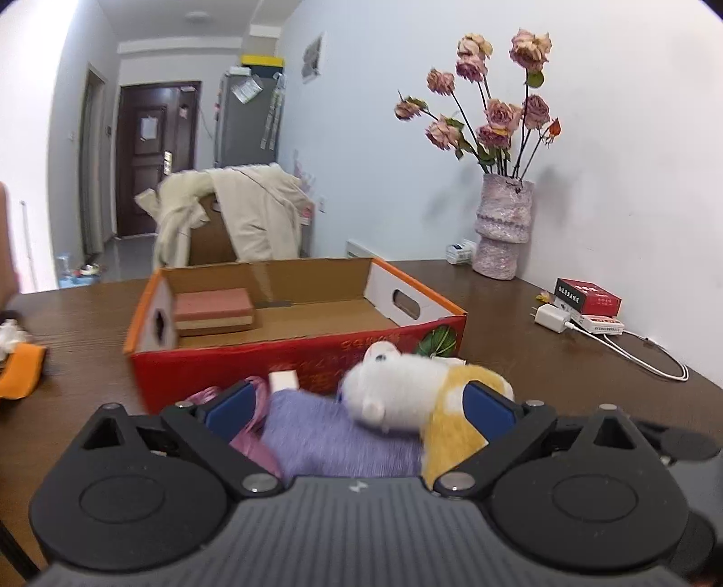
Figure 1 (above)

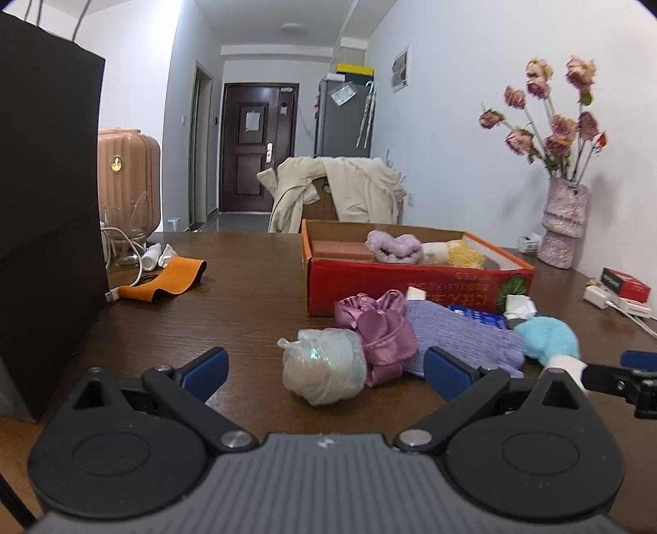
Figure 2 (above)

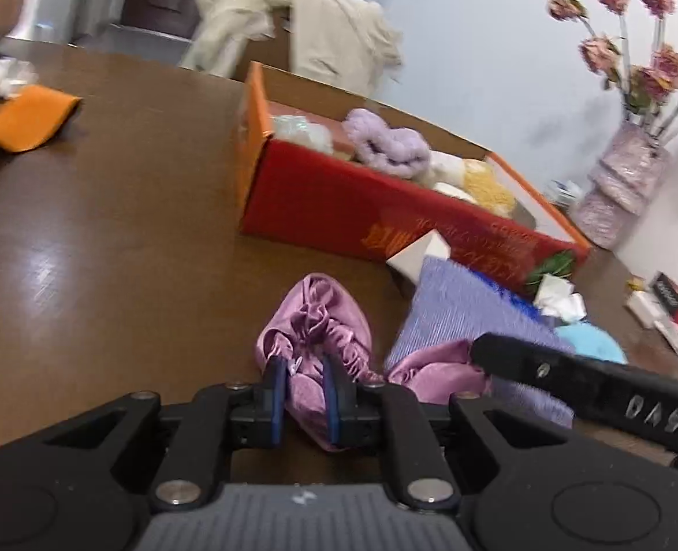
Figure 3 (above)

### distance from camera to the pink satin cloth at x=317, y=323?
About 17.1 centimeters

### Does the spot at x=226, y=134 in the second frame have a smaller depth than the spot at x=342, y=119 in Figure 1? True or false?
False

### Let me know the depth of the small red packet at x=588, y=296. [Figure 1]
About 50.3 centimeters

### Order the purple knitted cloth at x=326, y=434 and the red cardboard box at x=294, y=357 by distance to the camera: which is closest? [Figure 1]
The purple knitted cloth

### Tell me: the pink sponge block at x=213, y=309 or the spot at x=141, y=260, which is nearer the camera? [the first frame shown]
The pink sponge block at x=213, y=309

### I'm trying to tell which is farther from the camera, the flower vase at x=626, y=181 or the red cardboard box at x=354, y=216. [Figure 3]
The flower vase

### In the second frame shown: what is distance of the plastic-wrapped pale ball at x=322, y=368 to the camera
About 20.1 centimeters

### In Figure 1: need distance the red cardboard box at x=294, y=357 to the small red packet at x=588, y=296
About 51.5 centimeters

